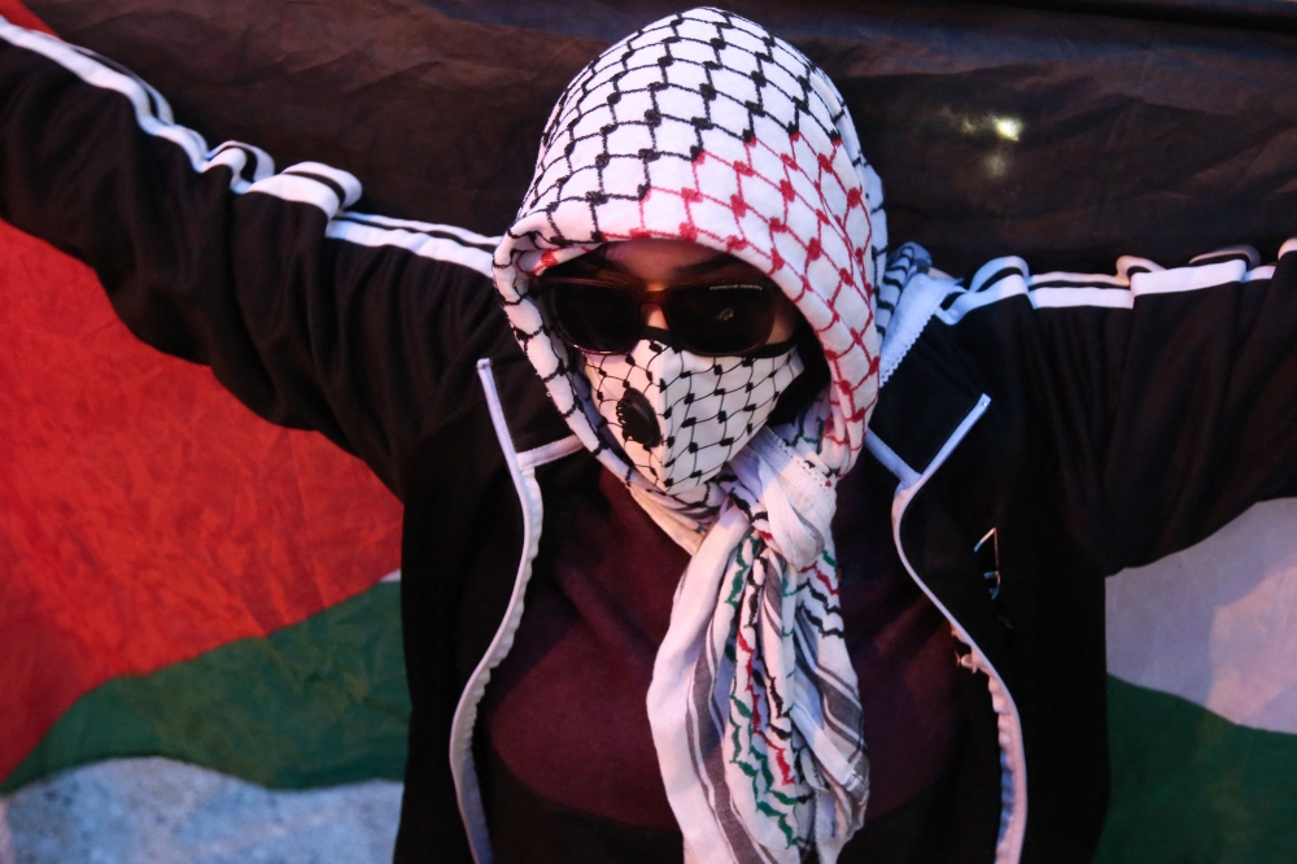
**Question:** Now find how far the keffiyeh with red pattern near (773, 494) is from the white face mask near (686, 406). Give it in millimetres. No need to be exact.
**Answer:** About 93 millimetres

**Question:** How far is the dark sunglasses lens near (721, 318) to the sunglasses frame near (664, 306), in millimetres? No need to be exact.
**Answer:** About 32 millimetres

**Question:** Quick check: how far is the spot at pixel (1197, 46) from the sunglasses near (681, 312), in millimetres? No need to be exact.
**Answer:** About 421 millimetres

